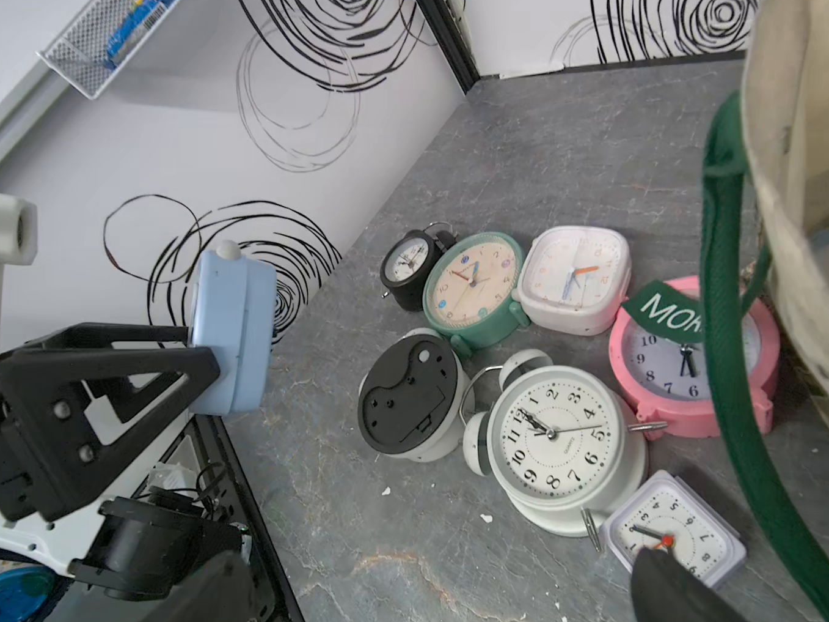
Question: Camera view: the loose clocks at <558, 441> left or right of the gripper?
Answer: right

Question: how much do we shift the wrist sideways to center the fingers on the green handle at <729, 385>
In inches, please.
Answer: 5.4 in to the right

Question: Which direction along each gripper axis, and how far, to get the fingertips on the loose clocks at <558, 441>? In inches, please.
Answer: 3.4 in to the right, 4.4 in down, 7.0 in forward

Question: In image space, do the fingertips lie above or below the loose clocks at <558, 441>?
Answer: below

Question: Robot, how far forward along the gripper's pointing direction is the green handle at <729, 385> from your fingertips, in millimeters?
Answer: about 104 mm

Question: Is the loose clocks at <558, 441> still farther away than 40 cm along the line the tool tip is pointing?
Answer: no

